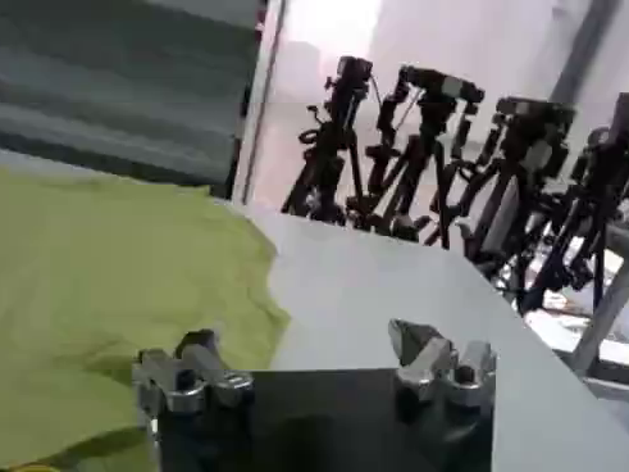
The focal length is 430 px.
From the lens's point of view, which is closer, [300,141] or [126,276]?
[126,276]

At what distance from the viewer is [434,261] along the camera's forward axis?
2.070ft

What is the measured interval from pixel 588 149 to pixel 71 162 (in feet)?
5.336

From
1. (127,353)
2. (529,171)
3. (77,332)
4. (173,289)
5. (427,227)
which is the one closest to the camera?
(127,353)

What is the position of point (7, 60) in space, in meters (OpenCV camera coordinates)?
(-0.956, -0.542, 1.282)

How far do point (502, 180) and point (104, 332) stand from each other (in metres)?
1.236

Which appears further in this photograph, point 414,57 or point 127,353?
point 414,57

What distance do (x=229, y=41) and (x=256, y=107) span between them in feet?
0.677

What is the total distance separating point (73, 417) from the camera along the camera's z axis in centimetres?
22.4

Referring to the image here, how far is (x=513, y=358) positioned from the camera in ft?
1.375

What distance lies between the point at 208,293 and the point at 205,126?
43.38 inches

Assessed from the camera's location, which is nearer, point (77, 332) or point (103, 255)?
point (77, 332)

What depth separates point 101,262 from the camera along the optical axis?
0.390 meters

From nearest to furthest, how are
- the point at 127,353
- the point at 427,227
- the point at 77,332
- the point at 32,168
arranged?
1. the point at 127,353
2. the point at 77,332
3. the point at 32,168
4. the point at 427,227

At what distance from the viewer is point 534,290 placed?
1.340 m

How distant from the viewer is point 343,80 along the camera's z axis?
3.626 ft

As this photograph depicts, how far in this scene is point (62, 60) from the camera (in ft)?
4.230

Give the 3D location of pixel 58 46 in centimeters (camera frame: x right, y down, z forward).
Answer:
(-78.8, -58.0, 127.5)

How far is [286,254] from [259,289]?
0.109 metres

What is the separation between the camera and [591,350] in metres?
1.317

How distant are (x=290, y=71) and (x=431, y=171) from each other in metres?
0.558

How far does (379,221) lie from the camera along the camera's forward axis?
1.248 m

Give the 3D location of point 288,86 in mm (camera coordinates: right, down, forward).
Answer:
(-85, -484, 1385)
